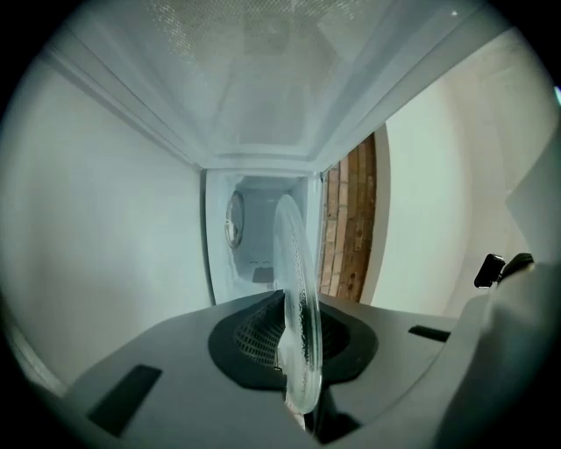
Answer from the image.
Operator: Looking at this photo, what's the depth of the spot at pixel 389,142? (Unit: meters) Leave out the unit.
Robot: 0.491
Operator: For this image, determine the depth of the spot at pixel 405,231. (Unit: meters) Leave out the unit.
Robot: 0.563
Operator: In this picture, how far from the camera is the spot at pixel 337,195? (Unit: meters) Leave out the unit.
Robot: 0.619
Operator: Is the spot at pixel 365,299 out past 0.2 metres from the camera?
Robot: yes
